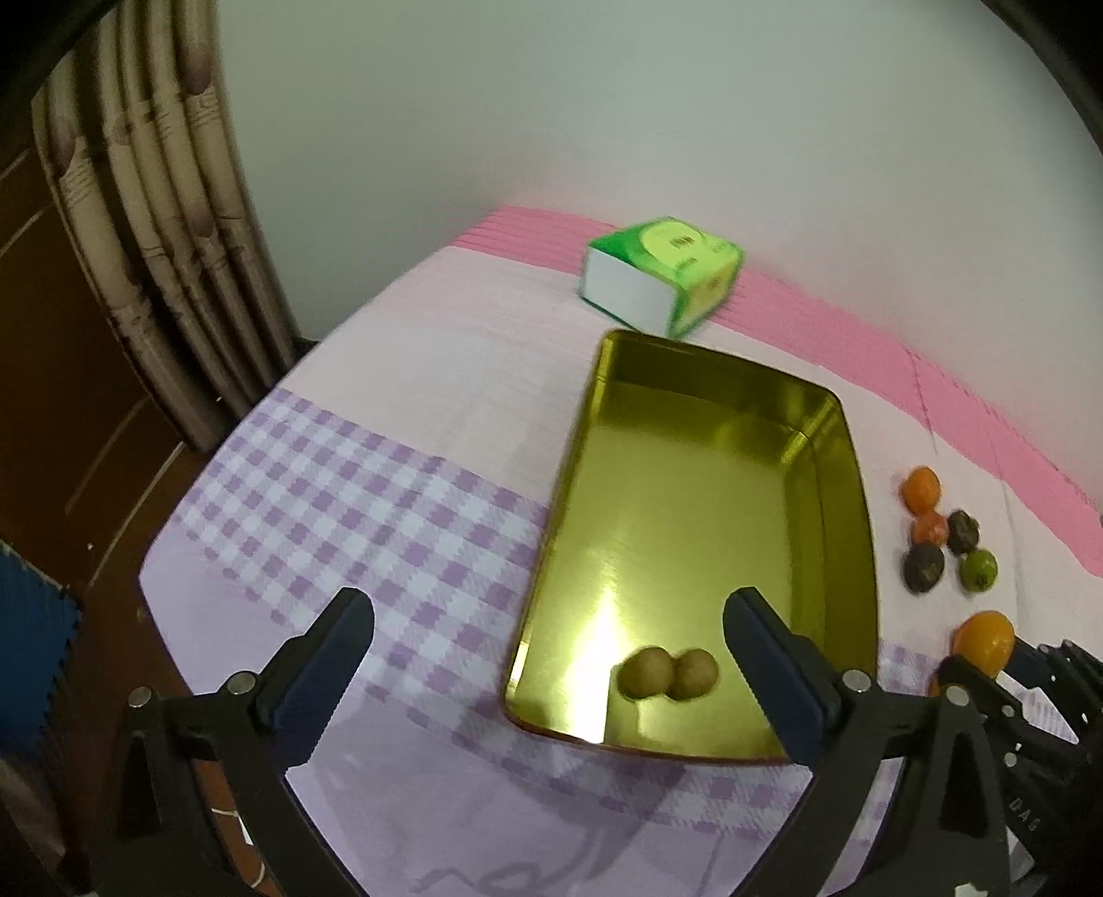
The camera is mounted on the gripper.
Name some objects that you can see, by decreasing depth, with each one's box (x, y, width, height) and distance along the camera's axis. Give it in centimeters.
- green and white box: [580, 217, 163, 122]; 29.1 cm
- gold metal tray: [504, 331, 374, 429]; 25.9 cm
- brown round fruit: [666, 649, 53, 52]; 17.3 cm
- brown round fruit: [617, 646, 58, 54]; 17.3 cm

